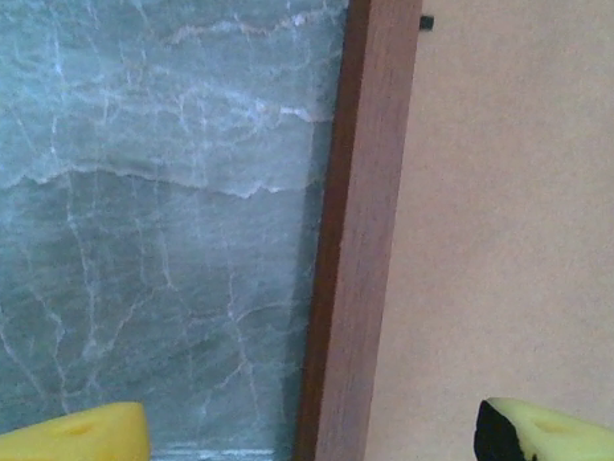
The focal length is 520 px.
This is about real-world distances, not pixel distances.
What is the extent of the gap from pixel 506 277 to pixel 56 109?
5.57 inches

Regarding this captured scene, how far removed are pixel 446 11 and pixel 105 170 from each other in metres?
0.110

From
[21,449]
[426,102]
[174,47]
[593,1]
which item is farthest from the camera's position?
[593,1]

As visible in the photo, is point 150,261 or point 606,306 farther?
point 606,306

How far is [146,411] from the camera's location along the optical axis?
0.133m

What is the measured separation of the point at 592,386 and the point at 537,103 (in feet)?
0.341

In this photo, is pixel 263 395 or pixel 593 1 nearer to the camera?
pixel 263 395

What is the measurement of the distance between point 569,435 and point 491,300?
0.098 metres

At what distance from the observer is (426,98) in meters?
0.158

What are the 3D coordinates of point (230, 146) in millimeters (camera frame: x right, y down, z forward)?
(-20, -22, 137)

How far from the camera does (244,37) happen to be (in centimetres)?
13.7

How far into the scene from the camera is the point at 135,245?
0.427ft

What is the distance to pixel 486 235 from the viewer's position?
0.168 metres

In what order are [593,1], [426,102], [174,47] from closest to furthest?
[174,47] → [426,102] → [593,1]

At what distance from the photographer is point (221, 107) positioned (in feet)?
0.446

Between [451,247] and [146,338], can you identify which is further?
[451,247]

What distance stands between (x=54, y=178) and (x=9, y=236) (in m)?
0.017

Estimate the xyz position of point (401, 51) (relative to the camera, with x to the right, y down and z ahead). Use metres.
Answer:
(0.024, -0.046, 0.134)

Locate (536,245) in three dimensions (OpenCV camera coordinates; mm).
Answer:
(78, 5, 176)

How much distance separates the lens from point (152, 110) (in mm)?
130

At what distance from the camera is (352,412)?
13.5 cm

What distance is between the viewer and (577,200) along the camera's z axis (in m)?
0.181

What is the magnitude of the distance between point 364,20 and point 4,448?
0.119 meters
